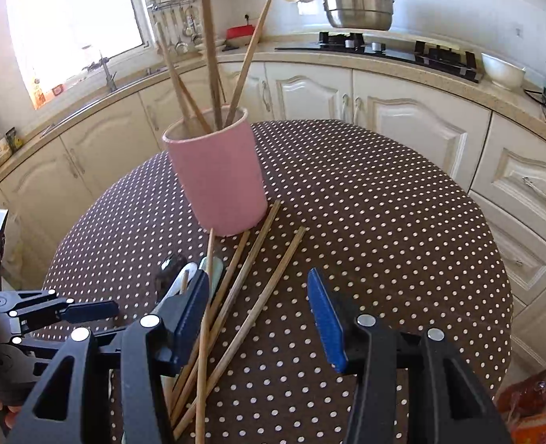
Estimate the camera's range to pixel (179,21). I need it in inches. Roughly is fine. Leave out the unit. 47
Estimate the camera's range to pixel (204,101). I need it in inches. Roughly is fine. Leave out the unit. 45
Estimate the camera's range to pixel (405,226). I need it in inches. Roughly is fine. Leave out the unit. 9
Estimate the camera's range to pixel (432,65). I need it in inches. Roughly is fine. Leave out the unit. 19
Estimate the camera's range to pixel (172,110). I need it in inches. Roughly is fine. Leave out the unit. 42
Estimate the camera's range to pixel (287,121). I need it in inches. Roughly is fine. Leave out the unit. 18
